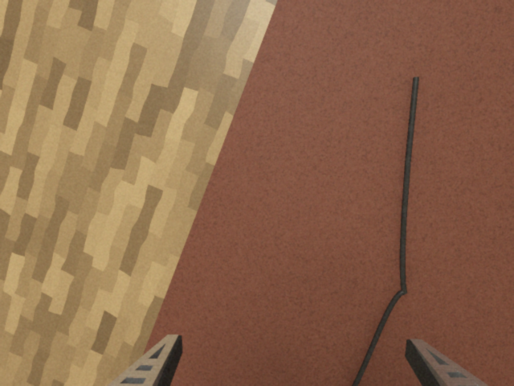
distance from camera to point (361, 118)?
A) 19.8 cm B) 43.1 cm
A
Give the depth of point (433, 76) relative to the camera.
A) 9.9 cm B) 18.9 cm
B
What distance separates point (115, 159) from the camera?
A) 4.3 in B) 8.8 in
B
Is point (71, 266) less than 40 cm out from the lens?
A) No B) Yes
B
